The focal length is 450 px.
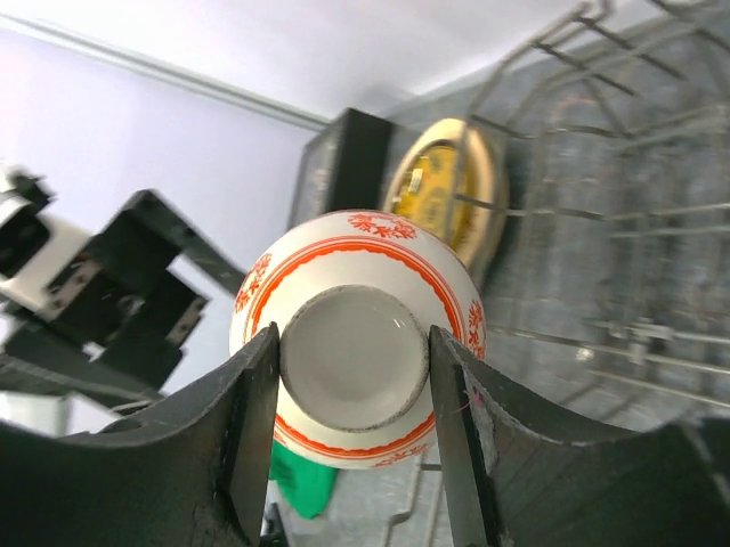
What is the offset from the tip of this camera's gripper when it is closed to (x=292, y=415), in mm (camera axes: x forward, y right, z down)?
(0, -22, 27)

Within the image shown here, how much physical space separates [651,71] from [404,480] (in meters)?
0.415

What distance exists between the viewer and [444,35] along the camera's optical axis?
1.537ft

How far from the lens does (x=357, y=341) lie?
0.140m

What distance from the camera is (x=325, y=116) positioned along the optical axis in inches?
36.84

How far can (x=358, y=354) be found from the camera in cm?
14.0

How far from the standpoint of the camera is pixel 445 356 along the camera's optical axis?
0.115m

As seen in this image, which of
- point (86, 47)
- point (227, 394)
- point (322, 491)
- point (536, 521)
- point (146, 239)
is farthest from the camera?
point (86, 47)

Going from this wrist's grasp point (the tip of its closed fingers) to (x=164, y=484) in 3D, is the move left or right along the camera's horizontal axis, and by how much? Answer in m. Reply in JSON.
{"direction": "left", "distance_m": 0.023}

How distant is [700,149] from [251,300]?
0.263m

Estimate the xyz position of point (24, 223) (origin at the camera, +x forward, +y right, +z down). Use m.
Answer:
(0.264, -0.203, -0.030)

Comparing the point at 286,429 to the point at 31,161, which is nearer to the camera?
the point at 286,429

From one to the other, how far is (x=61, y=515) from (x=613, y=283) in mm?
311

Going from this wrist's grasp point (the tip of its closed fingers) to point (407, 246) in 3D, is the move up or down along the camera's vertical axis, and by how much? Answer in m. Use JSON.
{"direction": "up", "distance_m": 0.031}

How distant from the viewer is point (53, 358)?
26.4 cm

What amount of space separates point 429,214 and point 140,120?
666 mm

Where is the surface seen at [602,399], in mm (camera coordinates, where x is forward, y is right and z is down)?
(277, 150, 78)

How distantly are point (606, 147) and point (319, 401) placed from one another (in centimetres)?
28.5

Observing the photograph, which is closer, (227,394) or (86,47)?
(227,394)

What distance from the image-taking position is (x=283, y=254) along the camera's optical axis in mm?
160

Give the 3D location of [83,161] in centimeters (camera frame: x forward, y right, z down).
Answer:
(82.9, -52.4, -21.3)

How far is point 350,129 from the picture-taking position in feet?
2.143

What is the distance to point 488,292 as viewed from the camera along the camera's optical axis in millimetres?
399

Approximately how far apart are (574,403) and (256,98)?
32.32 inches

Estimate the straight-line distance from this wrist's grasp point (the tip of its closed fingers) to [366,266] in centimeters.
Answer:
2.4

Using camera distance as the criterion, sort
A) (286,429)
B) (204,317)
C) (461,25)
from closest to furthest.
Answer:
(286,429), (461,25), (204,317)

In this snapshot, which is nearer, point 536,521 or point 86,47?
point 536,521
